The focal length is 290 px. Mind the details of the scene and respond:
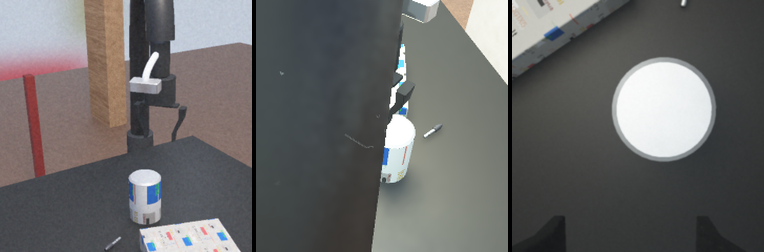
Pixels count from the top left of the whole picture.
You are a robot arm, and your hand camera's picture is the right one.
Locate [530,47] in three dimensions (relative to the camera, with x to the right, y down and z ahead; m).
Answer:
(-0.096, -0.070, 0.268)

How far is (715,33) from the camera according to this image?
0.303 m

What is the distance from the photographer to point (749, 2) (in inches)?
11.75

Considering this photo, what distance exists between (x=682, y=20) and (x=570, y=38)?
117 mm

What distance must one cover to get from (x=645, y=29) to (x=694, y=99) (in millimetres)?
137

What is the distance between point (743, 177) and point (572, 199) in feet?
0.623

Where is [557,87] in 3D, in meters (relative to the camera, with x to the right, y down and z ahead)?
(-0.086, -0.041, 0.317)

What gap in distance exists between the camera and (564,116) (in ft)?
1.049

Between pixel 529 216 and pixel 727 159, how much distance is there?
0.748 ft

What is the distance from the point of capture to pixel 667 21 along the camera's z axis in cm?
30.5

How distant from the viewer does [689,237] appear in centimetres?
32.5

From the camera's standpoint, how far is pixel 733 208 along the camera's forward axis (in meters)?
0.319

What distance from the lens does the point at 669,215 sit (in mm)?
324

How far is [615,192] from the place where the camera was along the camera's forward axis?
32.4 centimetres
